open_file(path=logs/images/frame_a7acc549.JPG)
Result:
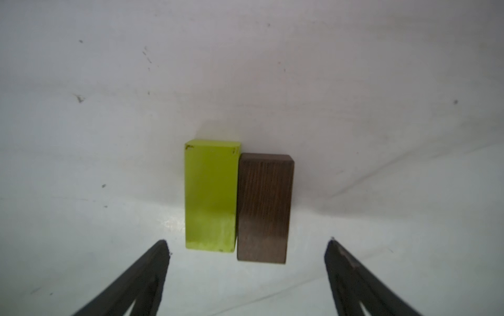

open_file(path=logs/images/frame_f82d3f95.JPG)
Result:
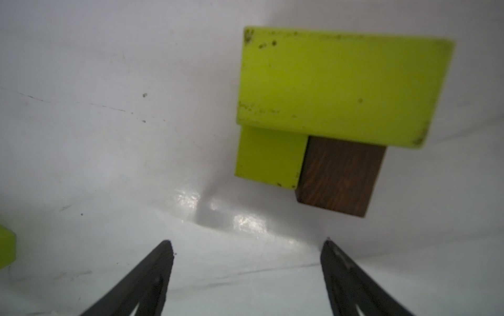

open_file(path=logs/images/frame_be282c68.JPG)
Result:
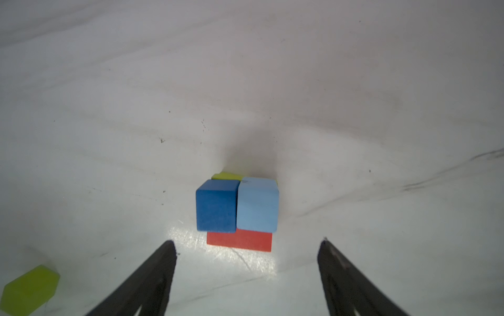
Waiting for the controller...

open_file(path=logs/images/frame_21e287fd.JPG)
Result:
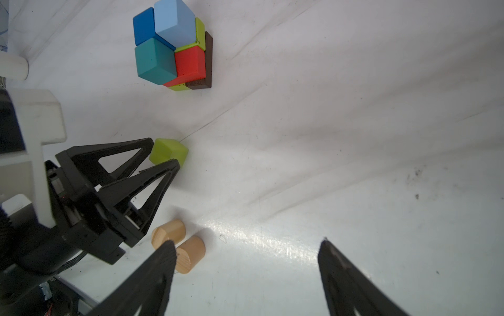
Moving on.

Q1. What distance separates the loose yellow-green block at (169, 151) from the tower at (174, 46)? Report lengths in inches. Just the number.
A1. 4.5

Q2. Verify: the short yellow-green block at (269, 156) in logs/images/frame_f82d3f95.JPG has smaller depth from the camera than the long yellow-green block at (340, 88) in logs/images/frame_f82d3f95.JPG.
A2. No.

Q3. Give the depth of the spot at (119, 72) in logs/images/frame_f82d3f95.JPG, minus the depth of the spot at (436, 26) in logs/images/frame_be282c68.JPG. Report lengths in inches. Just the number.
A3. -2.4

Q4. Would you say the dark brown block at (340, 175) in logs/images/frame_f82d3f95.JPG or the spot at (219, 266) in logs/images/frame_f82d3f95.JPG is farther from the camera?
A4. spot at (219, 266) in logs/images/frame_f82d3f95.JPG

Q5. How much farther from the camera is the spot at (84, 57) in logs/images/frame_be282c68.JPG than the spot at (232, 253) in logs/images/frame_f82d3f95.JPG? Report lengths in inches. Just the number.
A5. 3.2

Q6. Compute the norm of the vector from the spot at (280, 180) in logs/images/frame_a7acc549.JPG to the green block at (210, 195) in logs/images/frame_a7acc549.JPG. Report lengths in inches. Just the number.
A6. 1.6

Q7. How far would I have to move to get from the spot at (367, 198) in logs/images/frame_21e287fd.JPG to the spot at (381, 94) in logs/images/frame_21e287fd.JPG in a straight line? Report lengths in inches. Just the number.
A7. 3.5

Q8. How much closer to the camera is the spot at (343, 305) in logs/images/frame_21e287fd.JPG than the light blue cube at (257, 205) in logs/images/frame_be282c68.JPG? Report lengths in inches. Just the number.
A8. 1.9

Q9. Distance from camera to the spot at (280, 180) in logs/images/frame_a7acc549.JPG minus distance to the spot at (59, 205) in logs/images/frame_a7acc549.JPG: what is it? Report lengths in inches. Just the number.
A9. -1.0

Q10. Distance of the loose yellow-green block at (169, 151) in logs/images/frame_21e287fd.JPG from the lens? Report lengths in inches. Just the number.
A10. 8.4

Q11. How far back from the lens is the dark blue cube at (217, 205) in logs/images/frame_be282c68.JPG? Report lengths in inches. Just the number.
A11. 5.1

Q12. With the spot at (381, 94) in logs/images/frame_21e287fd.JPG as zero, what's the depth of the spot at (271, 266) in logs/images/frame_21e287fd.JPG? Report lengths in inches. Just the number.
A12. 1.5

